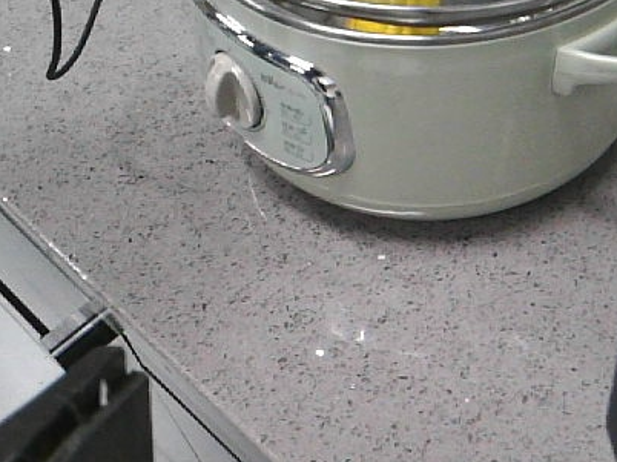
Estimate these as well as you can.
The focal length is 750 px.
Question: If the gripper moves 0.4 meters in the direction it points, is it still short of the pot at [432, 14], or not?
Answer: no

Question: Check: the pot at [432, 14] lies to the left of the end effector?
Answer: no

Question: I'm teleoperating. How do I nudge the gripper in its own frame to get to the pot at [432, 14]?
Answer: right by 0.024 meters / up by 0.030 meters / forward by 0.213 meters

